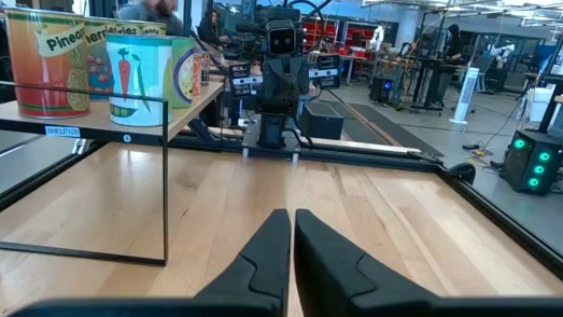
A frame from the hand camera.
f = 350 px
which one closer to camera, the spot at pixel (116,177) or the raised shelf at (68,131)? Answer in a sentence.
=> It's the raised shelf at (68,131).
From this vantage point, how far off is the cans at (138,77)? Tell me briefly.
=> Close to 32.1 centimeters.
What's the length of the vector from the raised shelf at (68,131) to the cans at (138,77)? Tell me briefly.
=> Estimated: 8.5 centimeters.
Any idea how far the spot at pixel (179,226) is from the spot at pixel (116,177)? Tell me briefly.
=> Close to 20.1 centimeters.
